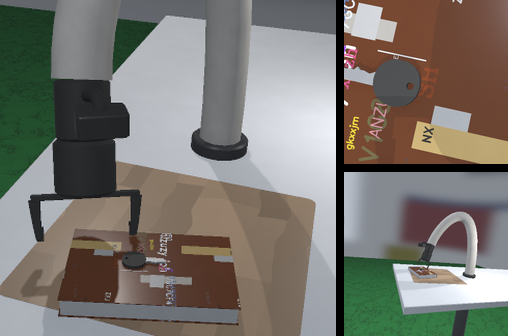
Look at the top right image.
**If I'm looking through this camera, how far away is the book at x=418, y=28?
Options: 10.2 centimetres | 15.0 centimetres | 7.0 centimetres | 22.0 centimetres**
15.0 centimetres

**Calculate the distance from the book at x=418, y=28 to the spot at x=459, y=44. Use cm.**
2.5 centimetres.

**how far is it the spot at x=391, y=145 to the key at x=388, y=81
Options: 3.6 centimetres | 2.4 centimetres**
3.6 centimetres

